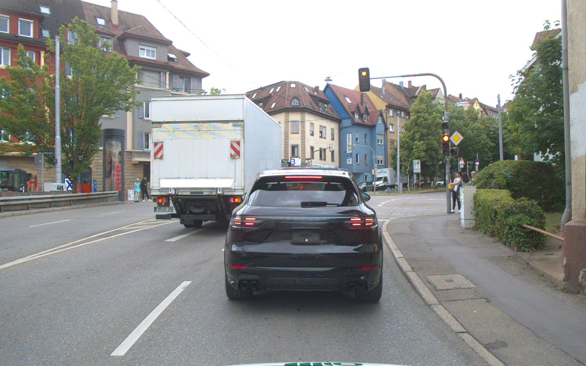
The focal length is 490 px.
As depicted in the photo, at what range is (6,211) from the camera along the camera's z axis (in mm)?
20577

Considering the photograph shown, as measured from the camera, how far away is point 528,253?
27.0 feet

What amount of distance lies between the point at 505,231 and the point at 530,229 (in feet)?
3.63

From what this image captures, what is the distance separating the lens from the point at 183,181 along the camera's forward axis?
1278 centimetres

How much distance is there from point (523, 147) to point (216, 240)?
11170mm

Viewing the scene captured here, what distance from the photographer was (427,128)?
6443 centimetres

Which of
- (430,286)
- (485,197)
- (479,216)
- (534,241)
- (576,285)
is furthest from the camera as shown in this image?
(479,216)

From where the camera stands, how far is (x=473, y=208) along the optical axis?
42.3 ft

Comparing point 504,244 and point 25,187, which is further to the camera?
point 25,187

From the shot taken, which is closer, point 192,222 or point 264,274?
point 264,274

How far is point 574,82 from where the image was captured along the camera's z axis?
20.9 ft

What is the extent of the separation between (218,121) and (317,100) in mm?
61737

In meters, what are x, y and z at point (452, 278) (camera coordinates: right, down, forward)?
(2.23, 1.36, 7.12)

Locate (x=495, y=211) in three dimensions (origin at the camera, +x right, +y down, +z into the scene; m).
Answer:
(4.06, 0.62, 10.11)

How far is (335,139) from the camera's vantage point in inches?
3077

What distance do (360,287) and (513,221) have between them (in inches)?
175

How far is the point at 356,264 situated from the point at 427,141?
60.6 meters

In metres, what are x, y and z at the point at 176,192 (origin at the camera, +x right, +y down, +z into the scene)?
(-3.15, 0.31, 12.82)

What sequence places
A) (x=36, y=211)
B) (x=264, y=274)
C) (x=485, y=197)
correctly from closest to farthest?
(x=264, y=274) < (x=485, y=197) < (x=36, y=211)

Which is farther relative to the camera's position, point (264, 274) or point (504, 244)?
point (504, 244)

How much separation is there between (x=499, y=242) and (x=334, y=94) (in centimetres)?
7136

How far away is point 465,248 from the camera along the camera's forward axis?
377 inches

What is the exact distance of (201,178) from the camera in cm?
1278
